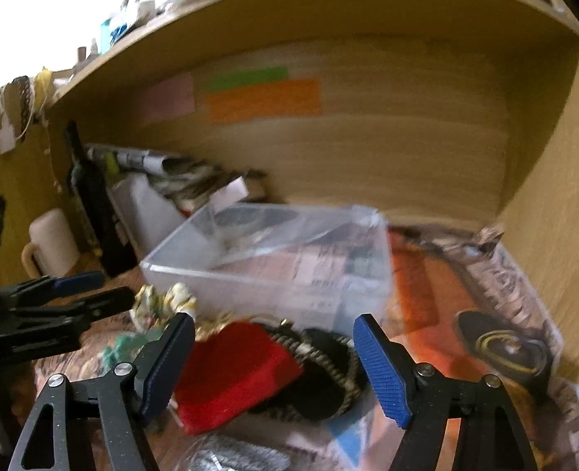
Prompt: Please report the distance between the lens and the point at (291,208).
(1) 3.2 in
(2) 6.6 in
(3) 13.7 in
Response: (3) 13.7 in

Prompt: How long would a straight line from the point at (284,361) to the point at (142,374) be?
(1) 3.9 in
(2) 2.0 in
Response: (1) 3.9 in

Prompt: Guess how far the point at (326,394) is from the lens.
(1) 10.9 in
(2) 6.0 in
Response: (2) 6.0 in

Prompt: the depth at the point at (284,361)?
(1) 11.9 in
(2) 5.6 in
(3) 25.1 in
Response: (2) 5.6 in

Prompt: What's the z-distance of the point at (142,374) from the camera?
(1) 0.7 in
(2) 0.4 in
(3) 1.3 in
(4) 2.4 in
Response: (4) 2.4 in

